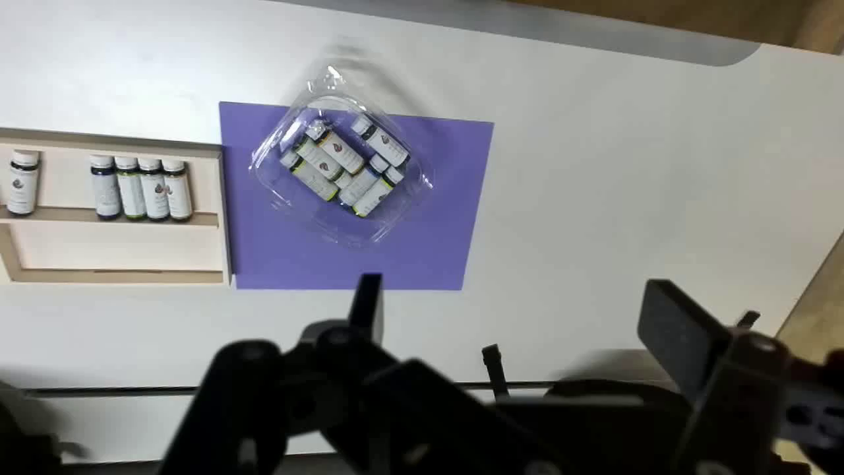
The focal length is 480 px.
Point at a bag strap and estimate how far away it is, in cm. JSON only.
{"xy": [496, 373], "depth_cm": 84.1}
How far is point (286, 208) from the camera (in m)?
0.630
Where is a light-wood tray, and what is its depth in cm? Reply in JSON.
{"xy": [119, 245], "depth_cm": 61.4}
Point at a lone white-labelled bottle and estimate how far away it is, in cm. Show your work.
Pixel: (24, 183)
Endpoints: (22, 215), (26, 150)
Size in pixels = sqrt((26 - 22)^2 + (215 - 150)^2) = 65 px
True size ≈ 7.7 cm
Depth = focal length * true size / size in pixels = 480 * 7.7 / 65 = 56.9 cm
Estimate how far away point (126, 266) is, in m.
0.631
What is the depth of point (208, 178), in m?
0.593
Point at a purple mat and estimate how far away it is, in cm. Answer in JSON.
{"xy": [429, 251], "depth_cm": 70.2}
